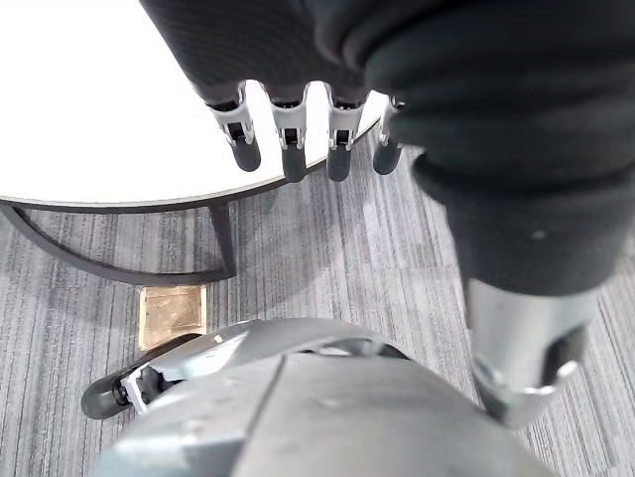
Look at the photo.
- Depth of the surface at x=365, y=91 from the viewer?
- Maybe 110 millimeters.
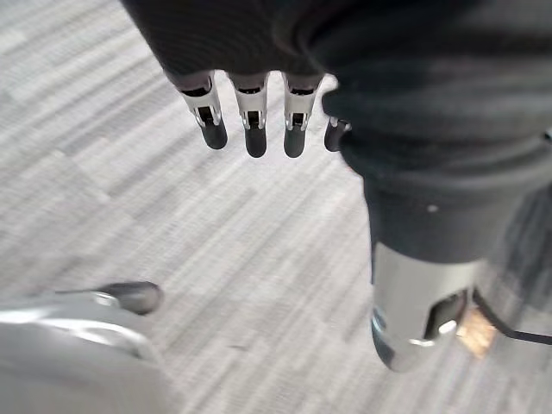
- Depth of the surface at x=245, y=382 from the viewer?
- Maybe 502 millimeters.
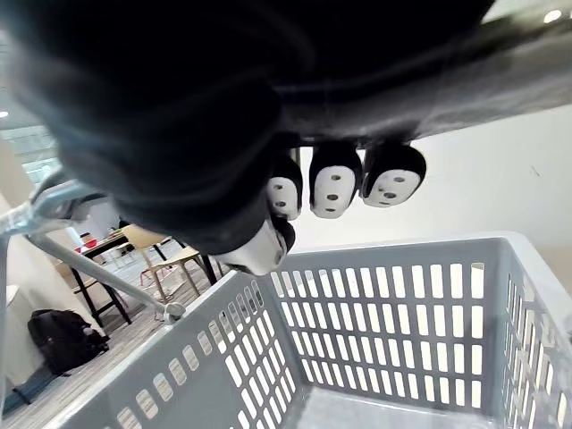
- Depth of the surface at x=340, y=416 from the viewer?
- Maybe 309 millimeters.
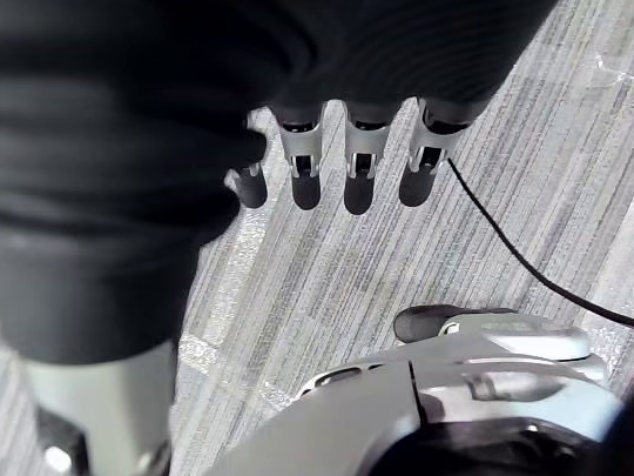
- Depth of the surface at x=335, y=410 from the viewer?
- Maybe 108 millimeters.
